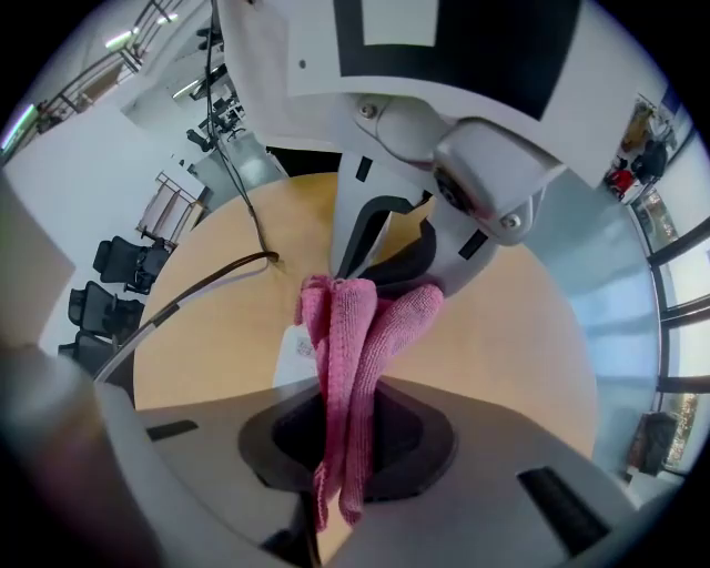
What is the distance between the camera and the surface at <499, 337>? 126 mm
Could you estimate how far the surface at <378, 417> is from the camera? 78 mm
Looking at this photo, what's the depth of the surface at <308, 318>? 89 mm
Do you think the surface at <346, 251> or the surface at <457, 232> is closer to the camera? the surface at <457, 232>
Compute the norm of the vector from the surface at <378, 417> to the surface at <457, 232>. 99 mm
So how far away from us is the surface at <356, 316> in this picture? 87 mm
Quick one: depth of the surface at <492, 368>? 119 mm
